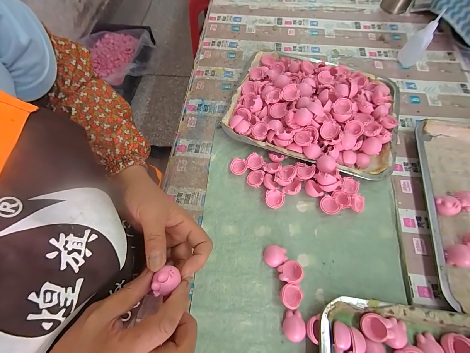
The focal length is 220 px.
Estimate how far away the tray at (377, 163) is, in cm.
39.9
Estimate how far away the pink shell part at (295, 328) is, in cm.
27.8
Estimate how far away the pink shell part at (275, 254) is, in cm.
31.2
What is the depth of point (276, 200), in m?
0.338
